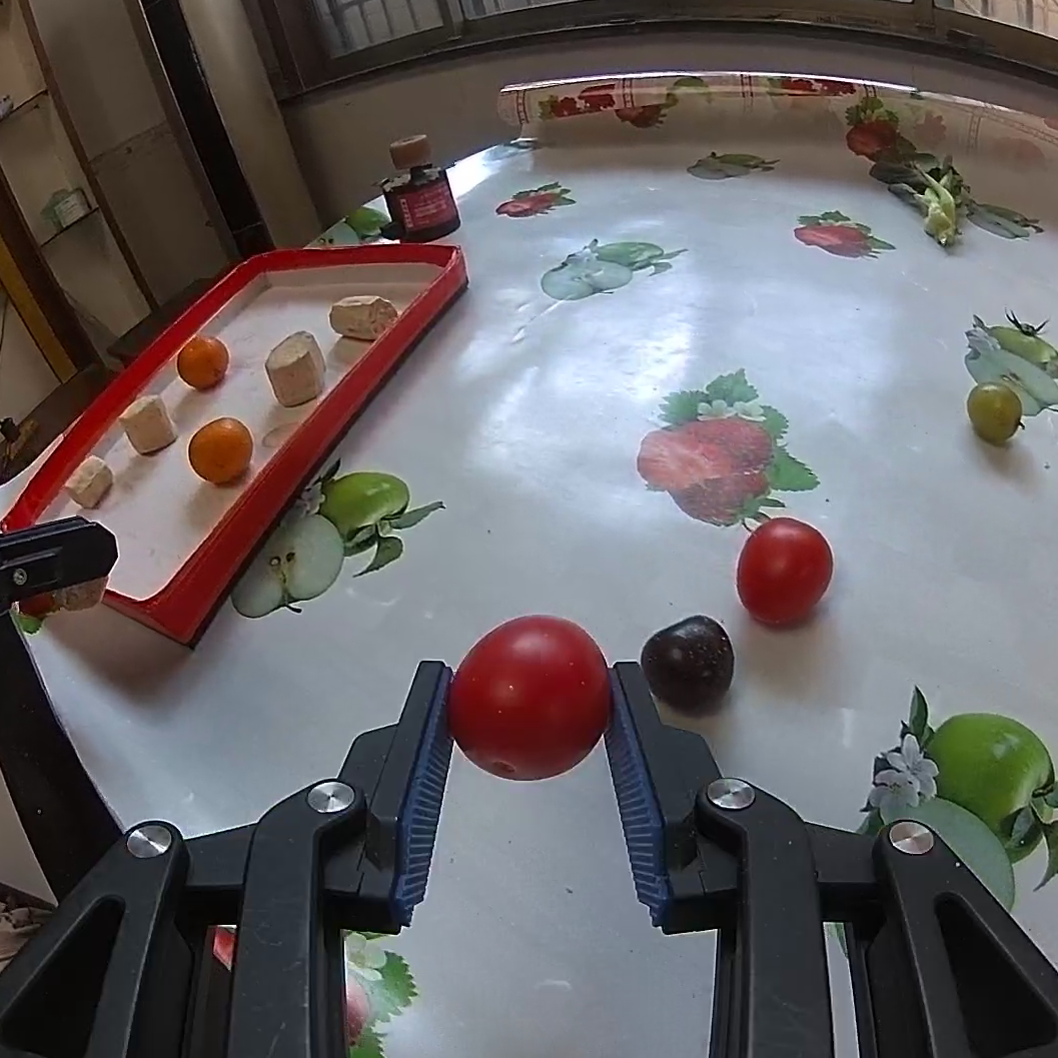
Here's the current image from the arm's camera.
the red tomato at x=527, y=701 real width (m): 0.029
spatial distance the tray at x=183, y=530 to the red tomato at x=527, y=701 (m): 0.252
